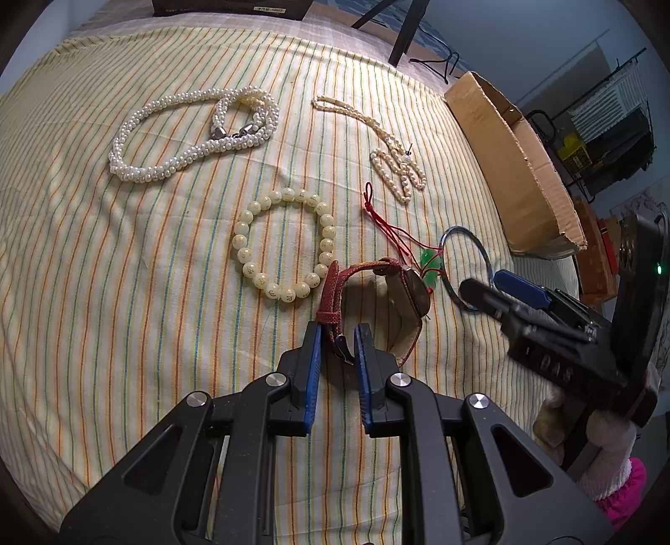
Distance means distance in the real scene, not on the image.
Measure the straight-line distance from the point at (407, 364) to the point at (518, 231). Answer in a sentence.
The 3D distance between the point at (407, 364) and the point at (518, 231) comes to 7.2 inches.

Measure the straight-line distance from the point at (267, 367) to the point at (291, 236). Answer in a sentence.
The 3D distance between the point at (267, 367) and the point at (291, 236) comes to 2.7 inches.

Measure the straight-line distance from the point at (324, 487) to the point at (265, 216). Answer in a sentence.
The 3D distance between the point at (324, 487) and the point at (265, 216) comes to 6.0 inches.

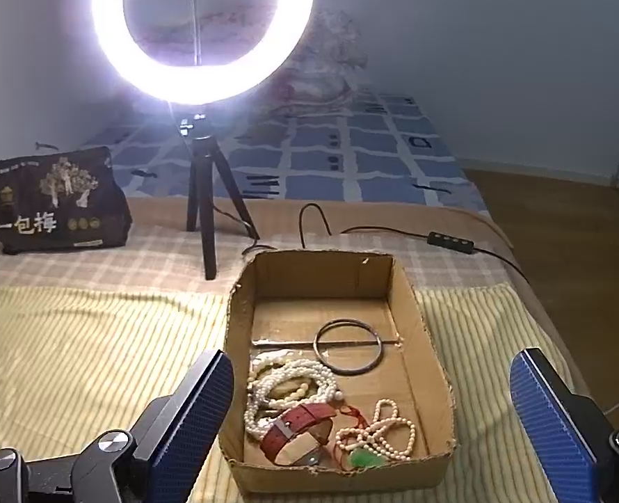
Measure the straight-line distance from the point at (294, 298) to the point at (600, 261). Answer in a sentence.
The 3D distance between the point at (294, 298) and the point at (600, 261) comes to 46.6 inches.

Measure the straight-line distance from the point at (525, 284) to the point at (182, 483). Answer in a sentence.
The 3D distance between the point at (525, 284) and the point at (182, 483) comes to 22.9 inches.

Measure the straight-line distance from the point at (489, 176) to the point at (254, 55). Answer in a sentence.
The 3D distance between the point at (489, 176) and the point at (254, 55) comes to 60.7 inches.

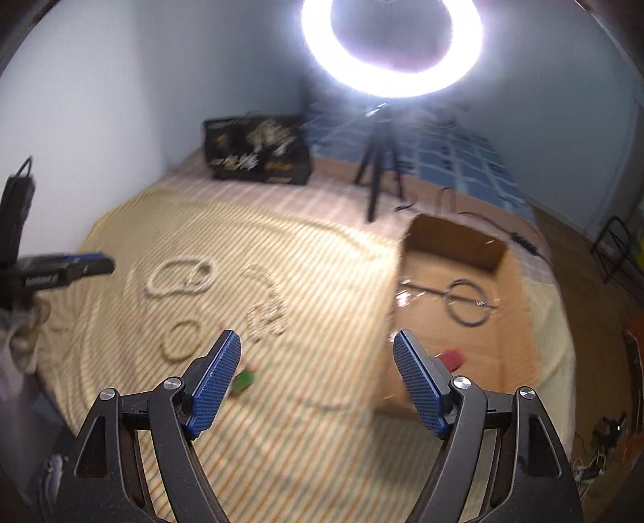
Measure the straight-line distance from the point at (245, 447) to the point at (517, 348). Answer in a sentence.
The 3D distance between the point at (245, 447) and the point at (517, 348) comes to 12.3 inches.

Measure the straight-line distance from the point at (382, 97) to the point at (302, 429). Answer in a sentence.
The 3D distance between the point at (382, 97) and the point at (302, 429) comes to 17.7 inches.

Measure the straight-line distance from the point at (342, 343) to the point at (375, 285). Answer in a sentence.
The 3D distance between the point at (342, 343) and the point at (375, 285) comes to 3.7 inches.

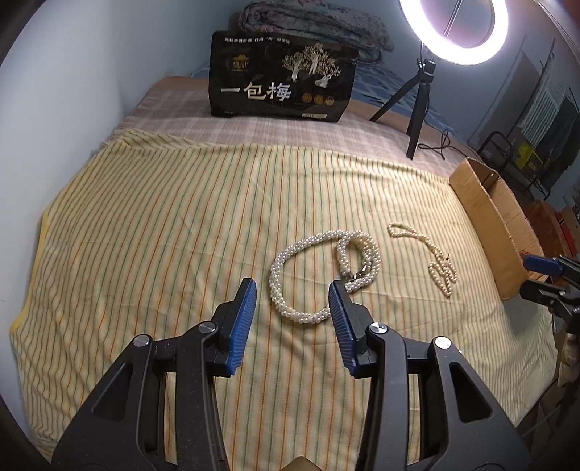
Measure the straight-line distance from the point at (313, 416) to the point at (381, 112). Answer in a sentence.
The 3D distance between the point at (313, 416) and the point at (381, 112) comes to 20.0 inches.

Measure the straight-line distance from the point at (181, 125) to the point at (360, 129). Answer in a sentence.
The 3D distance between the point at (181, 125) and the point at (360, 129) comes to 12.4 inches.

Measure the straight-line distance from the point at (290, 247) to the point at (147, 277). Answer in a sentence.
The 3D distance between the point at (290, 247) and the point at (147, 277) comes to 5.1 inches.

